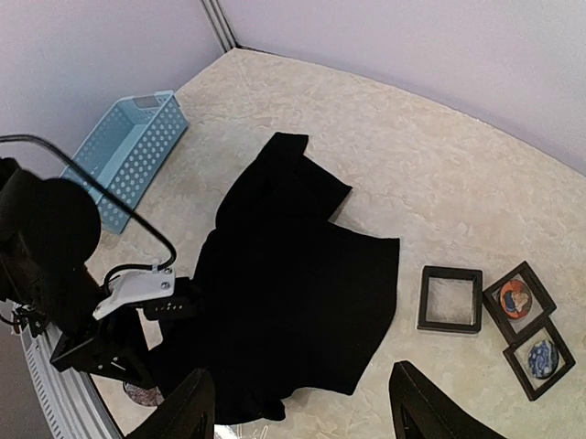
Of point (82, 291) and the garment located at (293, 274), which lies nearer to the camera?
point (82, 291)
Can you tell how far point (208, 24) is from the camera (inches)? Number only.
28.1
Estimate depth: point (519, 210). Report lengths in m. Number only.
0.338
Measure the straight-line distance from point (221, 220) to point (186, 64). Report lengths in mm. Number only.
551
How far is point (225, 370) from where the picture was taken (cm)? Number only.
32.0
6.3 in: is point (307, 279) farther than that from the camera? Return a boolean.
True
